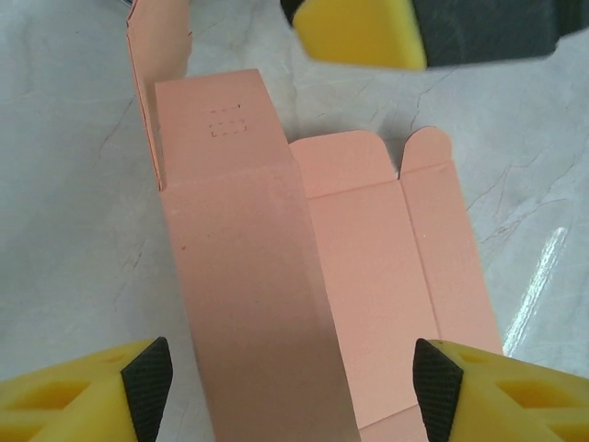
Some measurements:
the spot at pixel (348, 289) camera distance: 218 mm
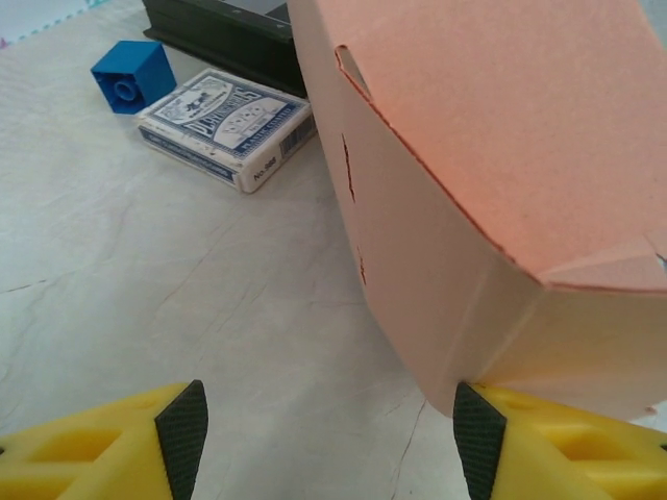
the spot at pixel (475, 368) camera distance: 85 mm
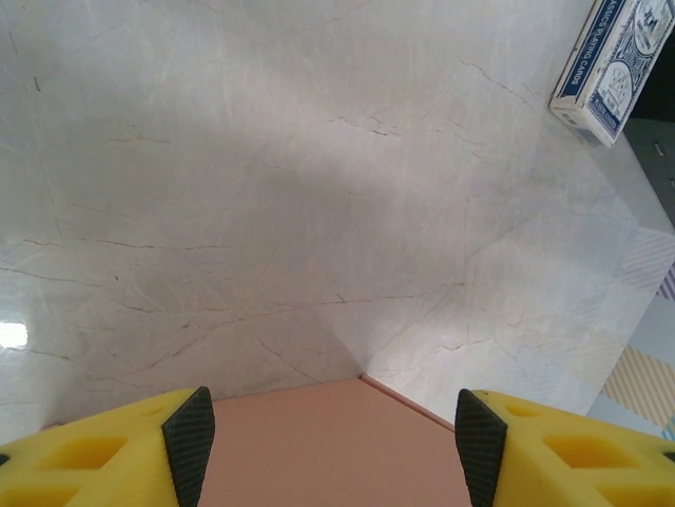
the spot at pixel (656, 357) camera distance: 606 mm
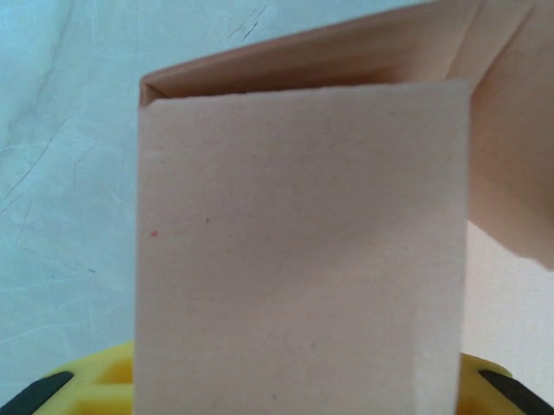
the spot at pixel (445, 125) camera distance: 36 mm
